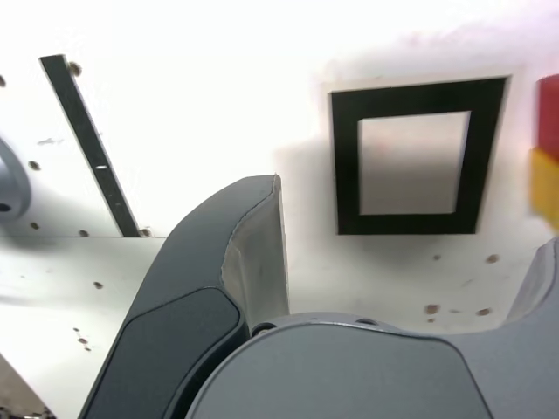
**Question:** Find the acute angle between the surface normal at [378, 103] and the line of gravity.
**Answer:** ~0°

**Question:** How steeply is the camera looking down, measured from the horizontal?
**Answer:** ~56°

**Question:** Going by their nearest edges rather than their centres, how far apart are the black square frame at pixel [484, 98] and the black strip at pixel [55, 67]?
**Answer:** ~17.1 cm

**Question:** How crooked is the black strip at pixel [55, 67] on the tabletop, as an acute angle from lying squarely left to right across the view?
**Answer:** ~81°

